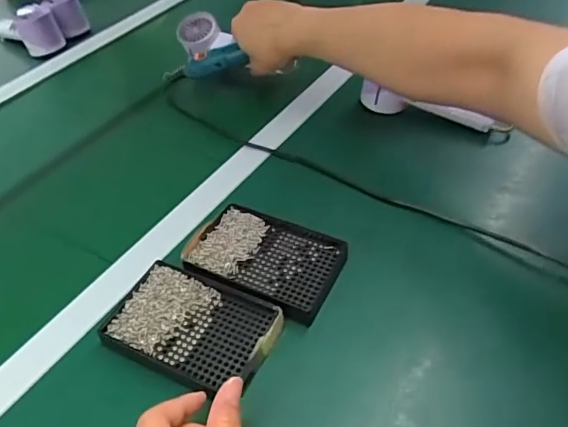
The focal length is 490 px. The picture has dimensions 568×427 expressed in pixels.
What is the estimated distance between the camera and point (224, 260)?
18.85 inches

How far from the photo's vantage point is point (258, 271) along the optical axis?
0.471 meters

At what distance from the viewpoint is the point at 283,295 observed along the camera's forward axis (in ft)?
1.473

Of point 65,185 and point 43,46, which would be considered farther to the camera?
point 43,46

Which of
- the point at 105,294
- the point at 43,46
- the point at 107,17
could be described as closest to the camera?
the point at 105,294

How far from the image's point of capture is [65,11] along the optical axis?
87.5 centimetres

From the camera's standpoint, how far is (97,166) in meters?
0.709

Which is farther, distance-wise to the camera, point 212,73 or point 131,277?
point 212,73

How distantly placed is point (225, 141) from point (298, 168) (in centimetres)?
13.7

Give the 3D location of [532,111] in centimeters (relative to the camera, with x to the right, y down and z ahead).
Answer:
(23.2, -9.5, 46.1)

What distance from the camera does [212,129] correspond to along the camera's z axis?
2.231ft

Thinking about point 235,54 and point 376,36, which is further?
point 235,54

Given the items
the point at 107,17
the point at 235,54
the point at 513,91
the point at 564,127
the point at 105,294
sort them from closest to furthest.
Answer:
the point at 564,127, the point at 513,91, the point at 105,294, the point at 235,54, the point at 107,17

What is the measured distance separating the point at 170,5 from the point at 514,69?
0.790 meters

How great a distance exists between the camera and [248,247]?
0.490 m

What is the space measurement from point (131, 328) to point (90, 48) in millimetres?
683

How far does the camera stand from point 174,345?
0.422 metres

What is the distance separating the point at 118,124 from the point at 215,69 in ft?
0.505

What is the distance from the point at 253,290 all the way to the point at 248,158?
0.216 metres

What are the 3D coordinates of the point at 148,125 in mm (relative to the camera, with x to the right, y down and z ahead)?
(-185, -120, 674)

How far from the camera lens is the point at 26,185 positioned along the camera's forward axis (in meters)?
0.693

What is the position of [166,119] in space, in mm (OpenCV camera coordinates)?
(-159, -127, 667)

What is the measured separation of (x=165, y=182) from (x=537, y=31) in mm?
512
